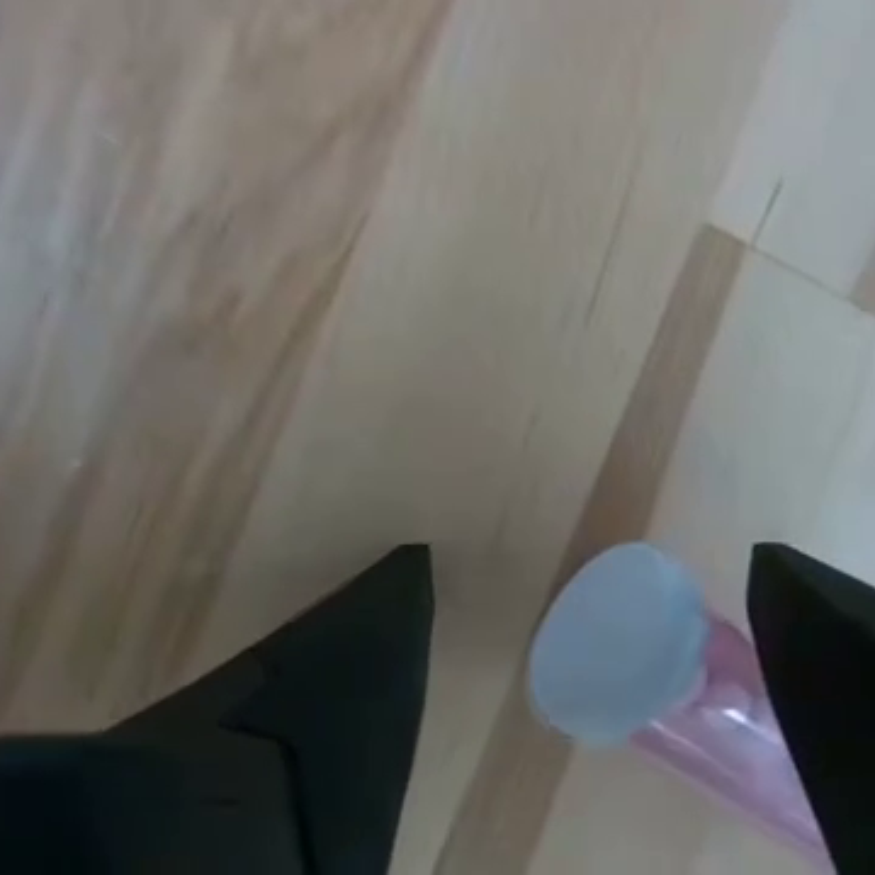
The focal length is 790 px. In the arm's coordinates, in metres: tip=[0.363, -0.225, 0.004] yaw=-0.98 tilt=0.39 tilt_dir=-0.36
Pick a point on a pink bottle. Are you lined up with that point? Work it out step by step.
Pink bottle: pixel (669, 706)
Going straight down, the gripper lands at: (569, 566)
Gap right in the image ≈ 0.014 m
Gap up in the image ≈ -0.022 m
Image right, in the arm's axes = (cos(yaw), sin(yaw)) = (cos(-0.98), sin(-0.98)) = (0.557, -0.830)
Image up, in the arm's axes = (-sin(yaw), cos(yaw)) = (0.830, 0.557)
Move = gap right · image right + gap up · image up = 0.014 · (0.557, -0.830) + (-0.022) · (0.830, 0.557) = (-0.010, -0.024) m
Goal = tip + move = (0.363, -0.225) + (-0.010, -0.024) = (0.353, -0.249) m
Distance to move = √((-0.010)² + (-0.024)²) = 0.026 m
Lined up (within 0.02 m)? 0.026 ≥ 0.02, so no
